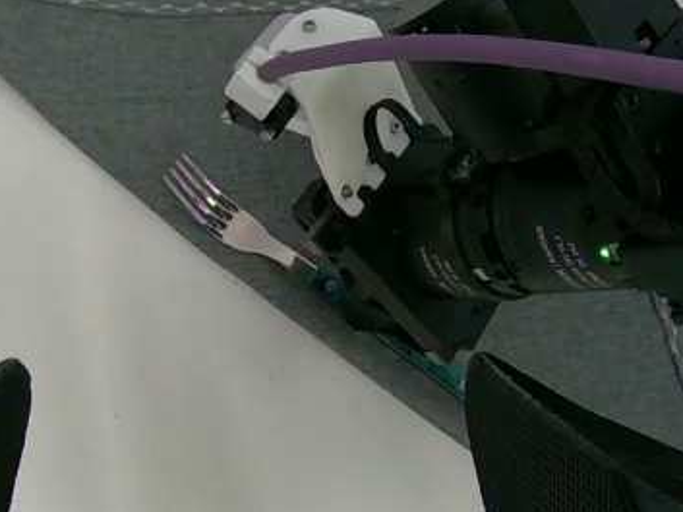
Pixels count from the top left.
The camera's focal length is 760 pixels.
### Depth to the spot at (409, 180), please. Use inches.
approximately 12.5 in

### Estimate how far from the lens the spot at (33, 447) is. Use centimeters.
approximately 36.4 cm

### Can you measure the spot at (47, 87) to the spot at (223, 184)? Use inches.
approximately 4.7 in

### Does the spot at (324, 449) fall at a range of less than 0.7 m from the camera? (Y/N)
Y

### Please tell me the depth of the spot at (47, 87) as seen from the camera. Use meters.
approximately 0.434 m

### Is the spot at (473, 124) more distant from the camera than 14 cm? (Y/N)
Y

